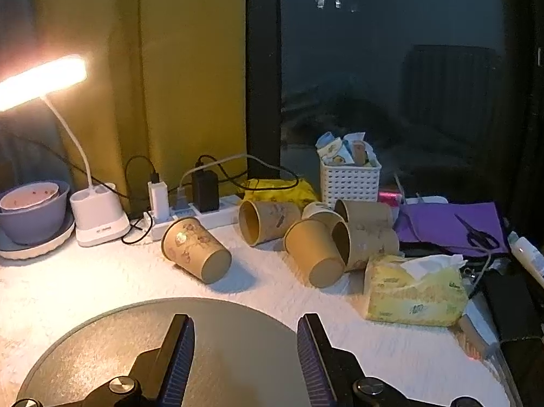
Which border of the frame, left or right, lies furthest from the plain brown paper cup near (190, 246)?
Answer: right
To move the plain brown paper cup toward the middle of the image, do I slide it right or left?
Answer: right
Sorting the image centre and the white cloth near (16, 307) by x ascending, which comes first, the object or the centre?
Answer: the object
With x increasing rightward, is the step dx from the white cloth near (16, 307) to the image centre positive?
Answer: yes
